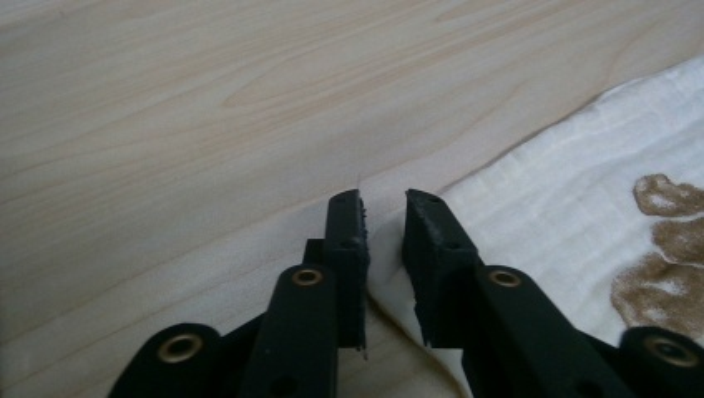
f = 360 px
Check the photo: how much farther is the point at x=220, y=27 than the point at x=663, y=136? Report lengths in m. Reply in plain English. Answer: by 0.020 metres
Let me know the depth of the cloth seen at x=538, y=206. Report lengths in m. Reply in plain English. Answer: 0.122 metres from the camera.
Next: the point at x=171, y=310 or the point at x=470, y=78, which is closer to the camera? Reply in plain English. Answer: It's the point at x=171, y=310.
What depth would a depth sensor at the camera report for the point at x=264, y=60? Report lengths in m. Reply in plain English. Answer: Maybe 0.148 metres.
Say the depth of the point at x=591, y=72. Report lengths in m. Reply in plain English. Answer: About 0.149 metres.
